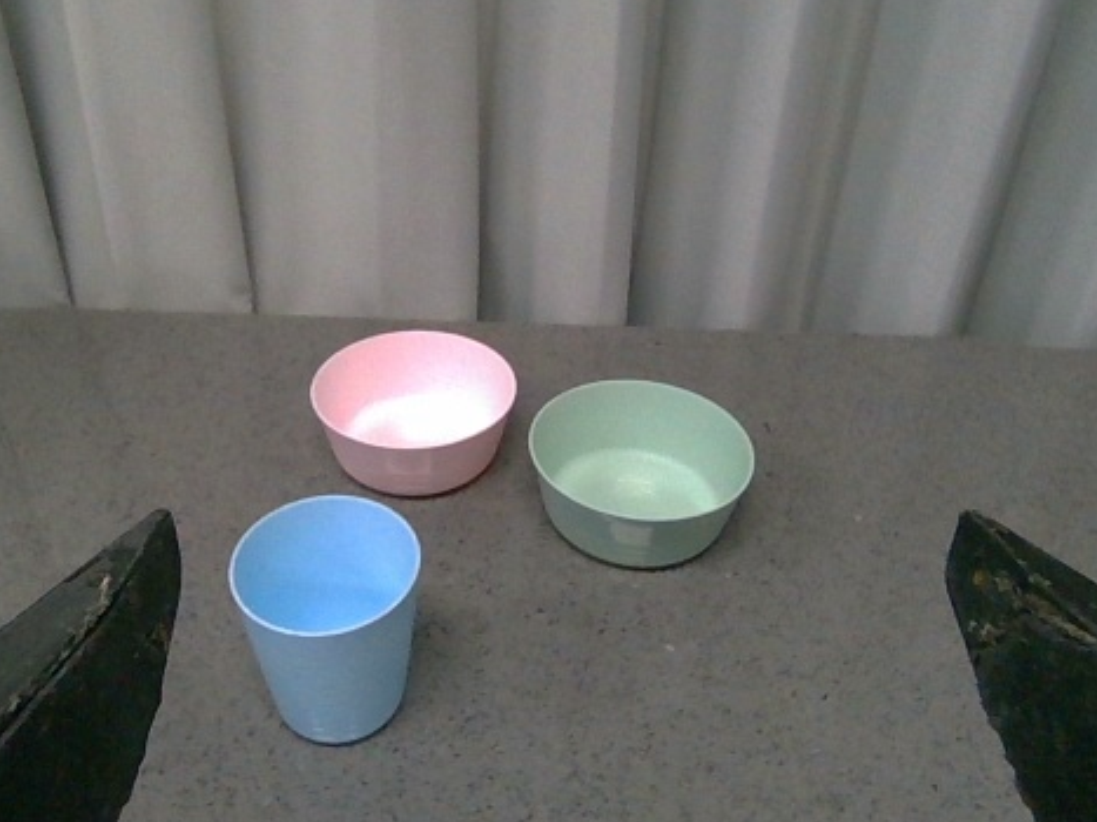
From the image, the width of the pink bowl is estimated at 11 cm.
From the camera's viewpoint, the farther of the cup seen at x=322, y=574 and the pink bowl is the pink bowl.
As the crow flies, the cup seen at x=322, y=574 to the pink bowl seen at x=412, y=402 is 20 cm.
